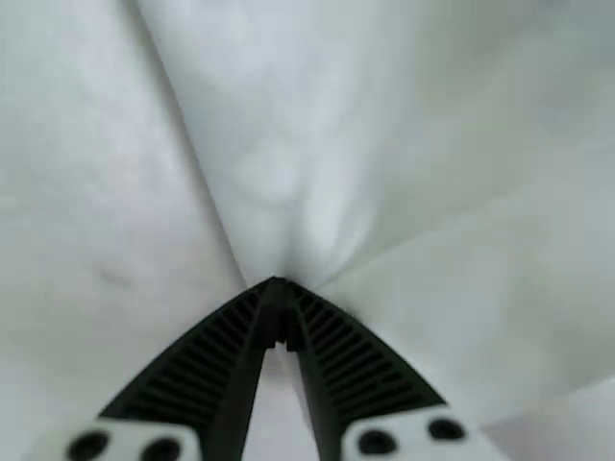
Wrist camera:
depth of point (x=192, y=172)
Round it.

5 in

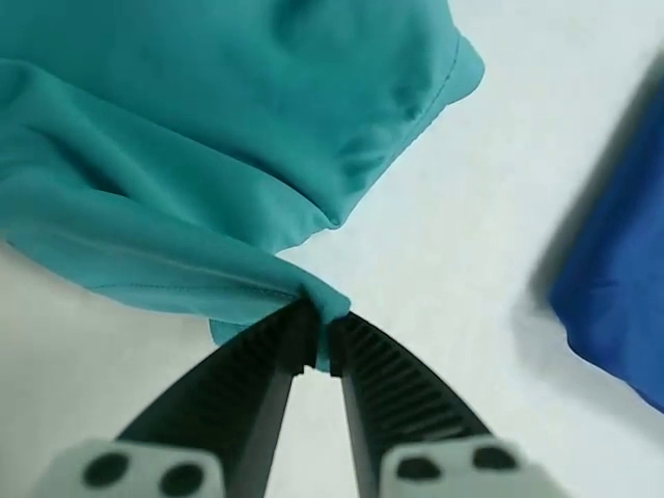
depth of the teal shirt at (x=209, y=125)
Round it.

7 in

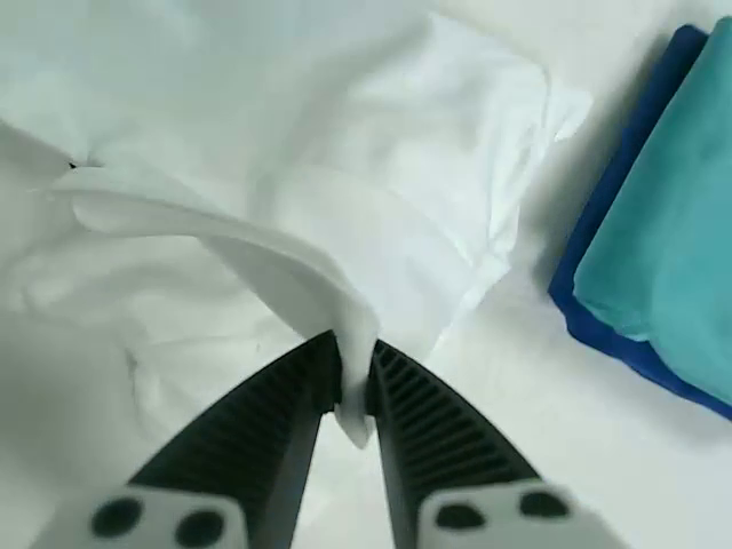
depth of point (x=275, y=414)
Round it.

4 in

